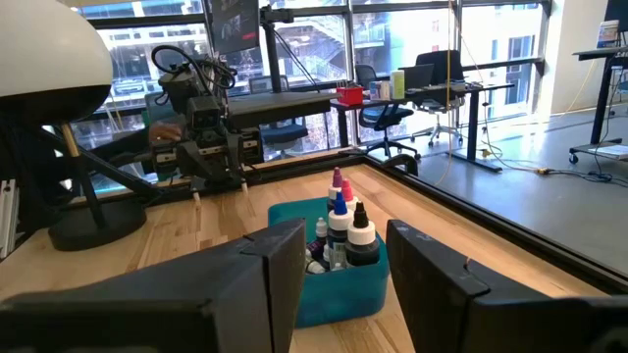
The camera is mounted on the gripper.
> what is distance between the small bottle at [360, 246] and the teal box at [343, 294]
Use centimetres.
5.0 cm.
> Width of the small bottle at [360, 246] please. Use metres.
0.027 m.
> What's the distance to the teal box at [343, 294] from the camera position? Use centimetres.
31.2 cm.
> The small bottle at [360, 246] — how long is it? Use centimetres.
6.1 cm.
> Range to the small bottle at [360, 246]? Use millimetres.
312 mm.
